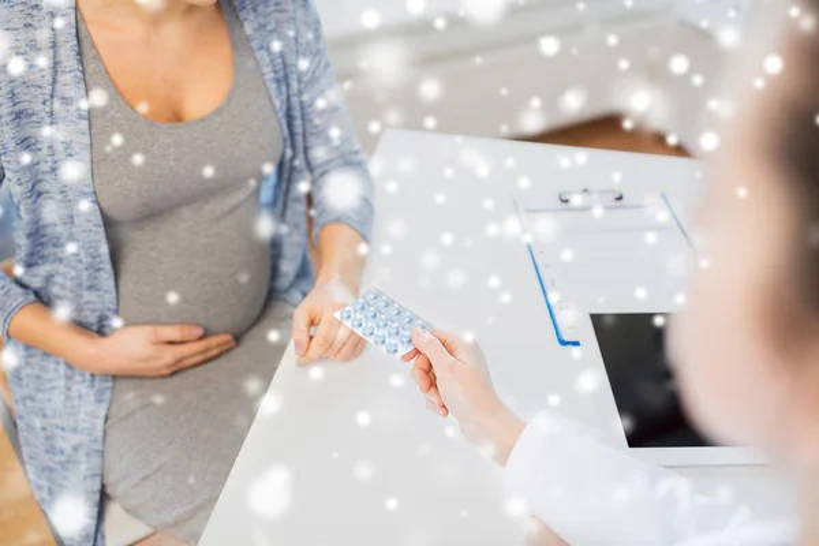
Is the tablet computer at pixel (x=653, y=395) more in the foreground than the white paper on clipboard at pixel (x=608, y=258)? yes
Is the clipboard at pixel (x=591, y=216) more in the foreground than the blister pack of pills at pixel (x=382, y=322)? no
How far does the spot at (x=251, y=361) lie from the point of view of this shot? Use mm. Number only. 1429
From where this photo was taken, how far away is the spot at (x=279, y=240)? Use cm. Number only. 158.6
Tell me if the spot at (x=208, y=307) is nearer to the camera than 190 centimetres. yes
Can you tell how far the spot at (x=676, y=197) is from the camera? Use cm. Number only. 149.5
